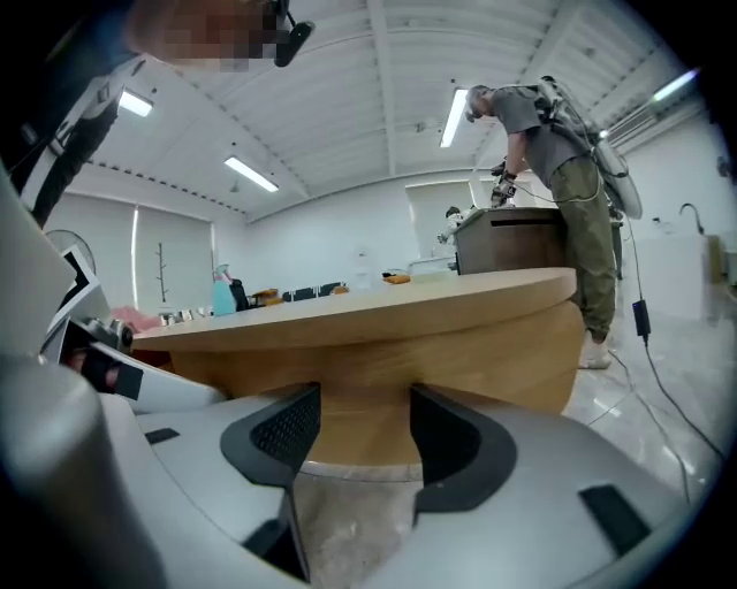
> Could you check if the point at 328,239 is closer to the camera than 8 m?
yes
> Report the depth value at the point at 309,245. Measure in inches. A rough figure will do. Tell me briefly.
The point at 309,245 is at a depth of 142 in.
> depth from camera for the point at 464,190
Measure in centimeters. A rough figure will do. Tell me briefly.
Relative to the camera, the point at 464,190 sits at a depth of 314 cm.
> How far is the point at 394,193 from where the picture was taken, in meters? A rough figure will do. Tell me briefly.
The point at 394,193 appears at a camera distance of 3.30 m.
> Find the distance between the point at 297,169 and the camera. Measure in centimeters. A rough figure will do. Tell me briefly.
The range from the camera to the point at 297,169 is 262 cm.
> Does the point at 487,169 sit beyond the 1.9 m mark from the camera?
yes
